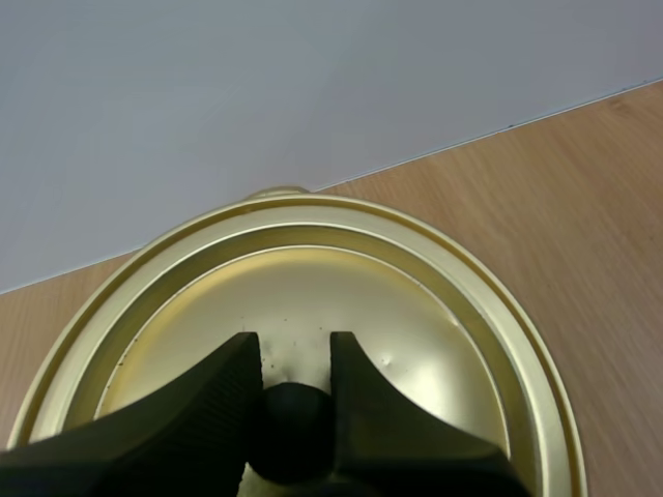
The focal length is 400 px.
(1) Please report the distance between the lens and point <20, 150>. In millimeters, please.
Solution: approx. 215 mm
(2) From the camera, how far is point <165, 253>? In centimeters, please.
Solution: approx. 14.9 cm
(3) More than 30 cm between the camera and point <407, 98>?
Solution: nope
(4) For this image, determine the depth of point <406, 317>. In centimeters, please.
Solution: approx. 14.2 cm
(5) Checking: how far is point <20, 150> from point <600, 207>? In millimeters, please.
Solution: approx. 331 mm
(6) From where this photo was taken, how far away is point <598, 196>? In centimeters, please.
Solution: approx. 24.4 cm
